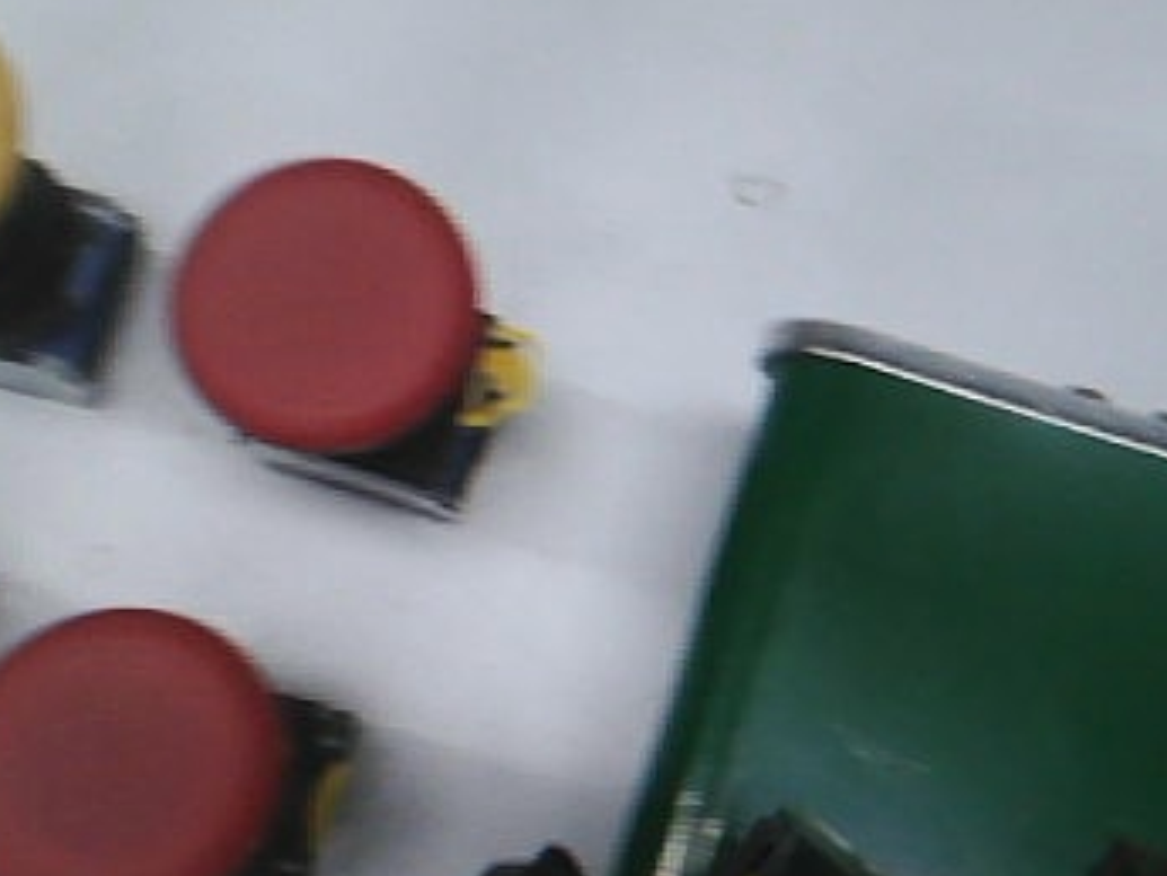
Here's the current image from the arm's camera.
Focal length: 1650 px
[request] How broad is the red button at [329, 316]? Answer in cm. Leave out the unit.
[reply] 3.7
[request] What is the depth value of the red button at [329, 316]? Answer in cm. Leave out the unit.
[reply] 20.9
